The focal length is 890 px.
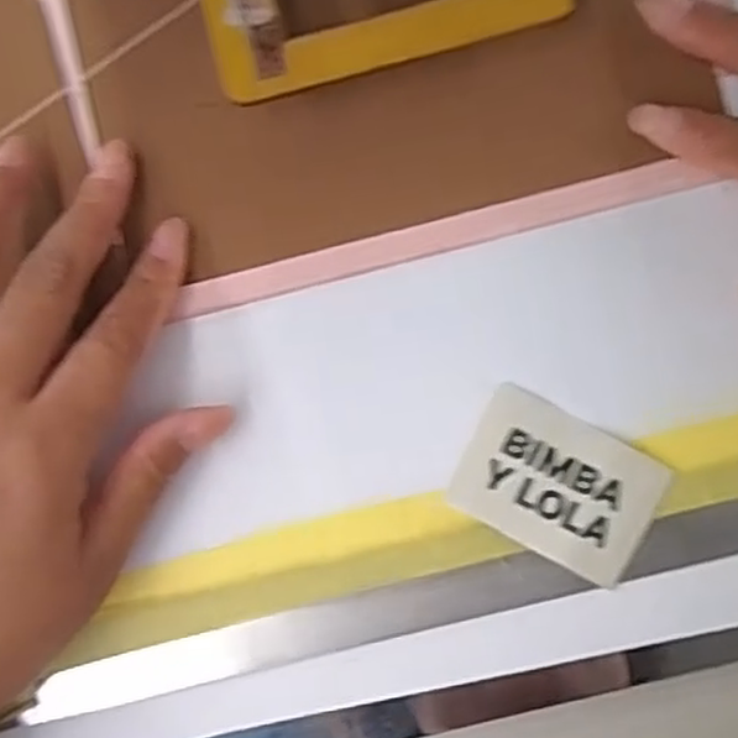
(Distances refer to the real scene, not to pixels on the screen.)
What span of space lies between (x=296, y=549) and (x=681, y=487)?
0.118 meters

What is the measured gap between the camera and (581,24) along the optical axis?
0.277m

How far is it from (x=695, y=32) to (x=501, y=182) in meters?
0.071

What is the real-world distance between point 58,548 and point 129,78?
0.481ft

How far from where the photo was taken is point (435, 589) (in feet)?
0.903

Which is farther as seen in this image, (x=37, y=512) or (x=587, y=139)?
(x=587, y=139)

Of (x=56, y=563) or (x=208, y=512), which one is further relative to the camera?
(x=208, y=512)

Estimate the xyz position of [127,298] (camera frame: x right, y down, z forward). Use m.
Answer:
(-0.072, -0.021, 0.265)

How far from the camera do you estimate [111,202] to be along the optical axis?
0.891 feet

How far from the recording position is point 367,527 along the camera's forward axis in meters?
0.273

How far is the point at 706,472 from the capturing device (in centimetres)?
26.5

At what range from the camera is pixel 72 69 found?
29.1cm

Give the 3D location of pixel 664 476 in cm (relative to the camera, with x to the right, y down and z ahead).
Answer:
(8.8, 3.2, 26.4)

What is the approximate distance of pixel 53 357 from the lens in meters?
0.252

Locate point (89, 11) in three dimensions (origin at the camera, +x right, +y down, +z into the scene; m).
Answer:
(-0.092, -0.118, 0.295)

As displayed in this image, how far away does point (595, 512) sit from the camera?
0.854 ft

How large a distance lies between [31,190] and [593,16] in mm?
183

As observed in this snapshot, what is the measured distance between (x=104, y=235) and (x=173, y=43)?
0.066 metres

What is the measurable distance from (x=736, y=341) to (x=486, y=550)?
102 millimetres

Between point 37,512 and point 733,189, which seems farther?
point 733,189

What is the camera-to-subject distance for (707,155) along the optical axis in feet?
0.855
